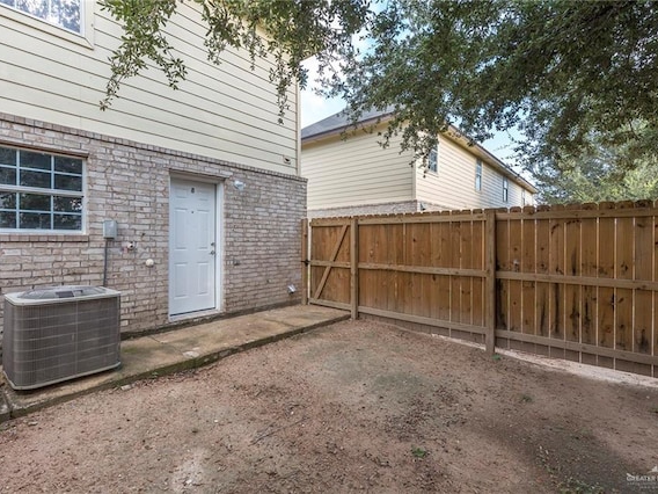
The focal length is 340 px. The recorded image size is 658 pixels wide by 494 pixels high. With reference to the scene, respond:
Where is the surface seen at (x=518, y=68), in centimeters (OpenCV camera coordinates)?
(187, -176, 336)

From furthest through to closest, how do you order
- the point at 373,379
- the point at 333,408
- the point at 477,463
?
the point at 373,379 → the point at 333,408 → the point at 477,463

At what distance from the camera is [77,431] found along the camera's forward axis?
2420 mm

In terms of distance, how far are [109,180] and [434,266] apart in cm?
463

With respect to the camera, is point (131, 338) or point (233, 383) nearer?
point (233, 383)

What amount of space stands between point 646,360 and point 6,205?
6.90m

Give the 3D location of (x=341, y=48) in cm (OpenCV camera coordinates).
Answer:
(13, -218, 368)

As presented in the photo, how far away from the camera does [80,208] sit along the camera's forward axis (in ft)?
13.2

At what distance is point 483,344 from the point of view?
467cm

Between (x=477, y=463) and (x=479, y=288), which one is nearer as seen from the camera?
(x=477, y=463)

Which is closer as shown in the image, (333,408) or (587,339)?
(333,408)

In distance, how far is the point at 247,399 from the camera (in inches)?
119

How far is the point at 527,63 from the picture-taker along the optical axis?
10.9 ft

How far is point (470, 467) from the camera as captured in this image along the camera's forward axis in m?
2.20

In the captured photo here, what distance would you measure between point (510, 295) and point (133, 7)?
4.81 metres

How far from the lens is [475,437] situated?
8.37ft

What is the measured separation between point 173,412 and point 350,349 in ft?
7.62

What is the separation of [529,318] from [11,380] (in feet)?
17.9

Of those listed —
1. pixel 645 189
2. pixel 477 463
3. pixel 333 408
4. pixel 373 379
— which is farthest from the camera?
pixel 645 189

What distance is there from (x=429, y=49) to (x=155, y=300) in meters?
4.56

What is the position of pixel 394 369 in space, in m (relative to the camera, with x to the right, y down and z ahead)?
(0.75, 1.40, 3.84)

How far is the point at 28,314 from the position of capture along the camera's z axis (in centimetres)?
275

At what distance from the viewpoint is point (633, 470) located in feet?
7.32
